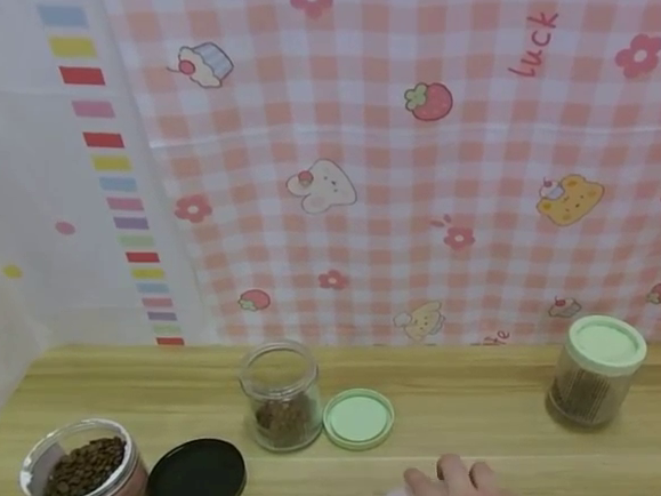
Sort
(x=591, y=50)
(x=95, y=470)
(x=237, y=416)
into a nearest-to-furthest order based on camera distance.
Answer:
(x=591, y=50), (x=95, y=470), (x=237, y=416)

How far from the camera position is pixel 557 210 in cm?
57.9

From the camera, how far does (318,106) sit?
0.540m

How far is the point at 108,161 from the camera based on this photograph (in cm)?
58.9

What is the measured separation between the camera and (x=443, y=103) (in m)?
0.520

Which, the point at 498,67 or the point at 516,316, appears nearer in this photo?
the point at 498,67

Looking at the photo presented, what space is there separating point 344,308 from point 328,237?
12.2 cm

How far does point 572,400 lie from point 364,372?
0.806 ft

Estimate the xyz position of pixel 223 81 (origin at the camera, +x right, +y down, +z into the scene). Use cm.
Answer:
(-9.1, -16.1, 51.6)

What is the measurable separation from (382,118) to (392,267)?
0.207 metres

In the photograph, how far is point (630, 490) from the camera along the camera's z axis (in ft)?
1.841

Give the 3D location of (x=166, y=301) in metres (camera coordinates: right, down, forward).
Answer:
(-0.200, 0.074, 0.733)

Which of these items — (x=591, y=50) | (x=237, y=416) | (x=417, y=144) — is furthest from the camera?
(x=237, y=416)

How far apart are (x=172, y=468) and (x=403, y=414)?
0.850 feet

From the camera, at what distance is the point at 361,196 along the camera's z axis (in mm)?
599

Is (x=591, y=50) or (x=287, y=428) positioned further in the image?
(x=287, y=428)

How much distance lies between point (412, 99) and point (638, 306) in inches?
16.65

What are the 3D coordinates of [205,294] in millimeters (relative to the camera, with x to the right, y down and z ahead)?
(-147, 62, 704)

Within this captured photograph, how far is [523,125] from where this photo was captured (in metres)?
0.530

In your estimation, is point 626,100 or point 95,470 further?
point 95,470

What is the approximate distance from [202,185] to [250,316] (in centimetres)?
22.6

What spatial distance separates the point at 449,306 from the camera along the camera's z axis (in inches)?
27.67

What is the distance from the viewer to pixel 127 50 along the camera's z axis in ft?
1.636
